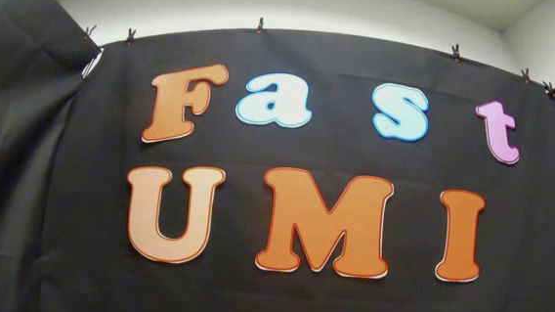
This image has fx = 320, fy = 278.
What's the distance to the spot at pixel (453, 184) from the camera position? Measure in cm.
=> 86.6 cm
What's the distance to the spot at pixel (488, 293) from the camera position? Measure in cm.
=> 71.4 cm
What's the distance to the spot at pixel (48, 196) from the camera position? Measure in cm.
=> 84.6 cm
What's the distance to the spot at pixel (263, 257) from the camera position? Measure in cm.
=> 75.3 cm
What's the distance to the spot at pixel (493, 273) from the camera position? Measure in cm.
=> 74.3 cm
What's the distance to the spot at pixel (62, 189) from the camera position? Measure in cm.
=> 85.5 cm
Please compute the straight-line distance between the spot at pixel (453, 184) and the spot at pixel (62, 189). Measure in cm.
=> 121.2 cm
From where this photo was taken, how far away is the spot at pixel (108, 226)? Measure in cm.
=> 80.1 cm
